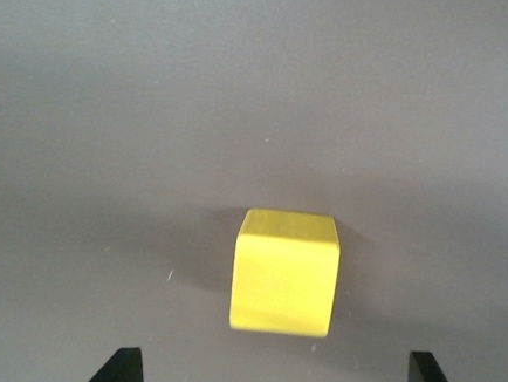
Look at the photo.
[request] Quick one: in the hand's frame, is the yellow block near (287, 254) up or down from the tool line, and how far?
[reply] up: 2.6 centimeters
